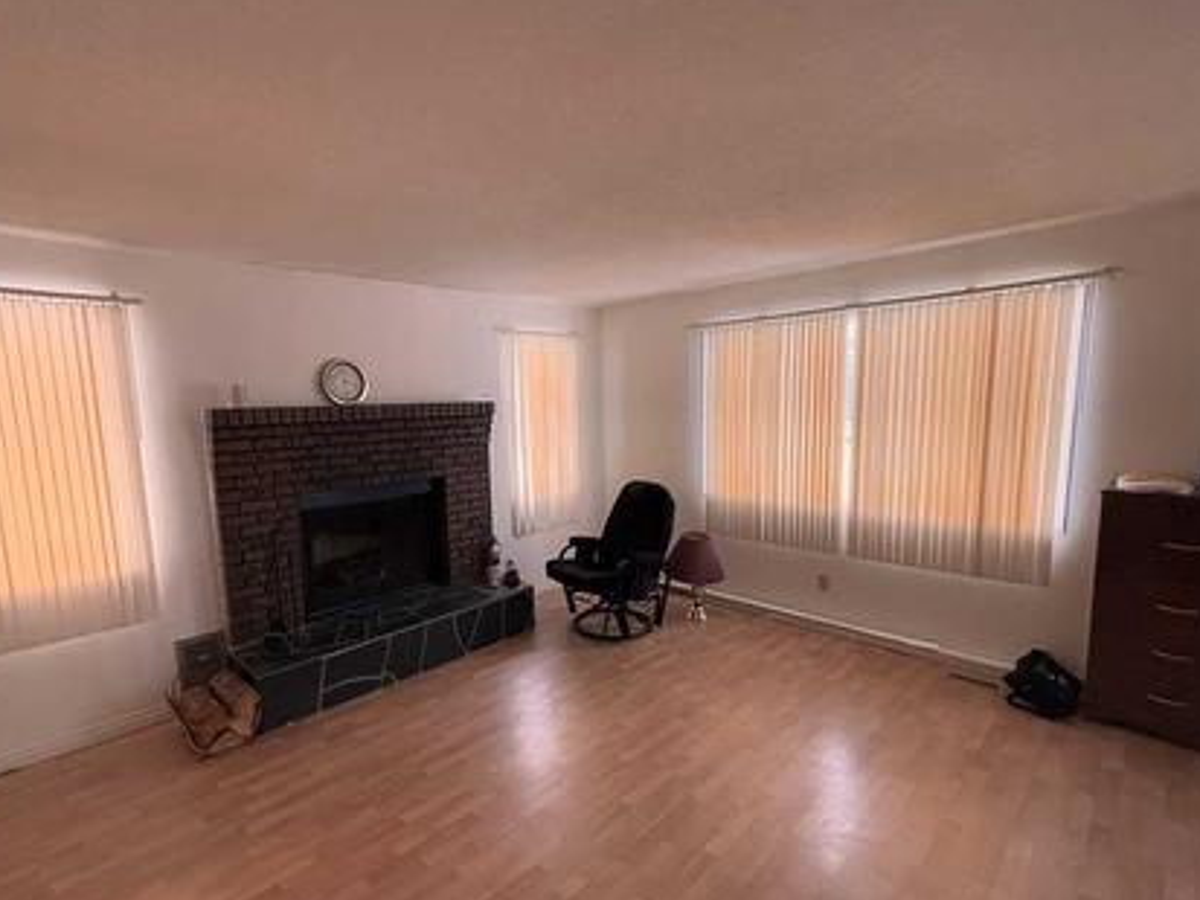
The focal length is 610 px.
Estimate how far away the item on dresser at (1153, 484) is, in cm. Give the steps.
Endpoints: (1113, 481), (1194, 484)
Actual size: about 36.8 cm
Size in pixels = sqrt((1194 - 1113)^2 + (484 - 481)^2) = 81 px
Depth = focal length * actual size / size in pixels = 610 * 36.8 / 81 = 277.1 cm
